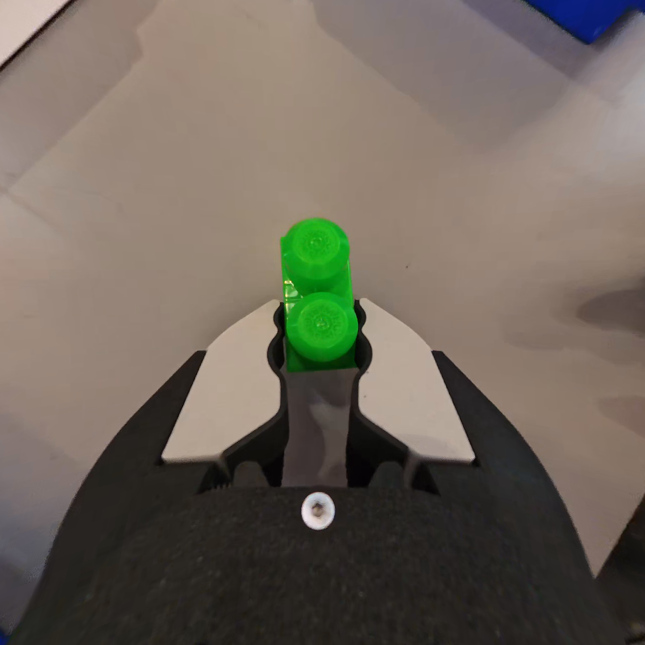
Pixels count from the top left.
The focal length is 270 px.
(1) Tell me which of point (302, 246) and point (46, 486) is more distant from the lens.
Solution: Point (46, 486).
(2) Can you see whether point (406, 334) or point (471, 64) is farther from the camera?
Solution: Point (471, 64).
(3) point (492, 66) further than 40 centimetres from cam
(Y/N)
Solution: N.
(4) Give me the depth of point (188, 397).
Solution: ~7.6 centimetres.
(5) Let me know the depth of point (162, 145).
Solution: ~18.0 centimetres.
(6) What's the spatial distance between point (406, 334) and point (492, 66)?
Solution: ~21.8 centimetres.
